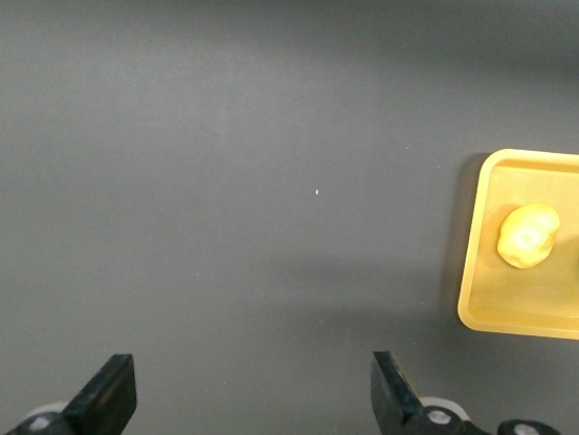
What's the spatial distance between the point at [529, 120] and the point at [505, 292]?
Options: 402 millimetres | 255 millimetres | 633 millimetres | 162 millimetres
255 millimetres
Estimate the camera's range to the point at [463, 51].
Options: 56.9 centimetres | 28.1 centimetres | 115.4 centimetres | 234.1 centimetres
56.9 centimetres
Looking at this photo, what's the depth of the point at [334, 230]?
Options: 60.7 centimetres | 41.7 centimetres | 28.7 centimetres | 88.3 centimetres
60.7 centimetres
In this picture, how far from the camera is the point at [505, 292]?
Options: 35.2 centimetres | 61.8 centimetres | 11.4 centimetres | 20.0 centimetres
61.8 centimetres
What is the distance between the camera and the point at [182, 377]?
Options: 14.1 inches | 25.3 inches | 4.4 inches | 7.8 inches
25.3 inches
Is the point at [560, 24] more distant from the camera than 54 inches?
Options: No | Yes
No
